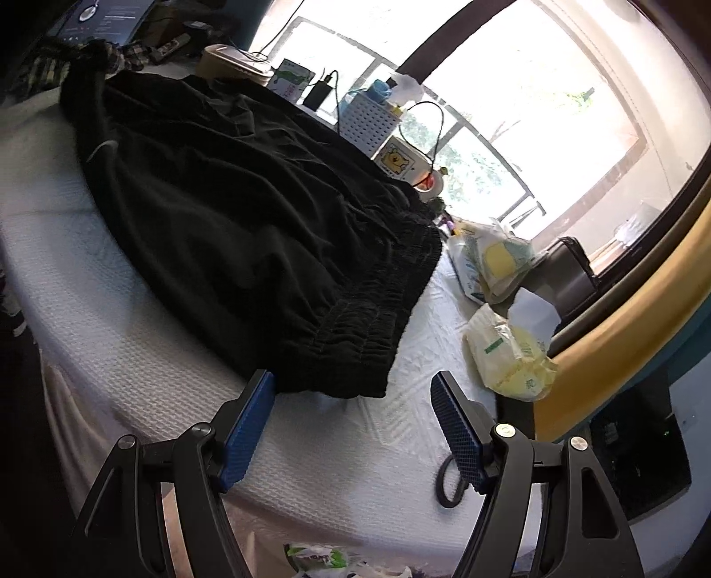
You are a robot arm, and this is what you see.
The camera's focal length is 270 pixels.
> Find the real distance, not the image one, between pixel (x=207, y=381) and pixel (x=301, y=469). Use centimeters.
5 cm
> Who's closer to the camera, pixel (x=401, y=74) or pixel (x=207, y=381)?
pixel (x=207, y=381)
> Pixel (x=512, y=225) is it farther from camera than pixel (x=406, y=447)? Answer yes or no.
yes
